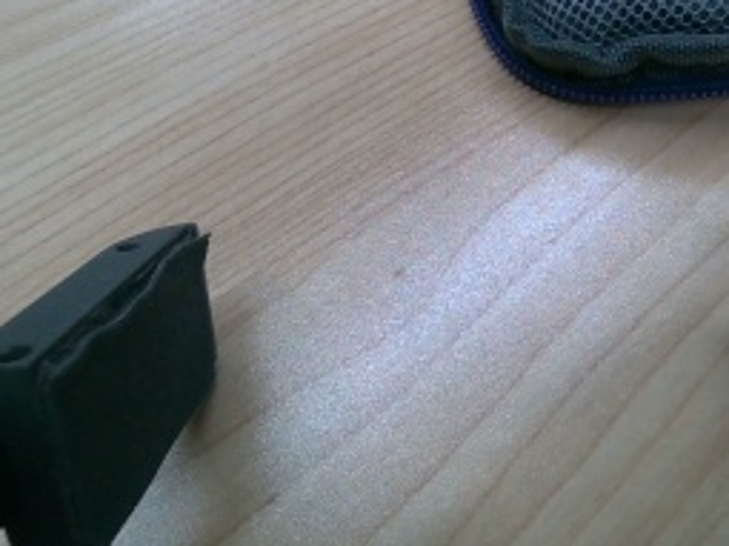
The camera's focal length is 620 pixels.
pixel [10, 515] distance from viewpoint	6.7 cm
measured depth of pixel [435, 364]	9.8 cm
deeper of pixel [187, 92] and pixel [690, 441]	pixel [187, 92]
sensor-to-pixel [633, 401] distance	9.2 cm
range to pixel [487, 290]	10.2 cm
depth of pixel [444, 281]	10.4 cm
